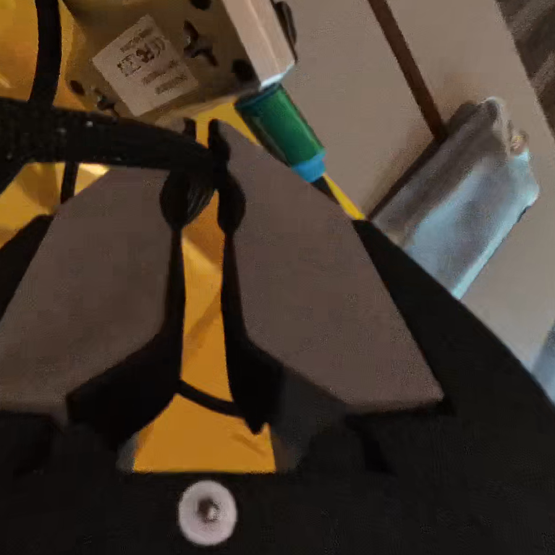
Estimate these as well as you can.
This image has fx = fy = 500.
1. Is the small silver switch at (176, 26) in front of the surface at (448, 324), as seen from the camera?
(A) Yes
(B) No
B
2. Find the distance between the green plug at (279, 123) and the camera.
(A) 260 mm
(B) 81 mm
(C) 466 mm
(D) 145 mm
D
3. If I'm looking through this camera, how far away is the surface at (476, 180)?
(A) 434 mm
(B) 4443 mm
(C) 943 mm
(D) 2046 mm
A
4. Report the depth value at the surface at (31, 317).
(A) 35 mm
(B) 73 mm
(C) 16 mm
B
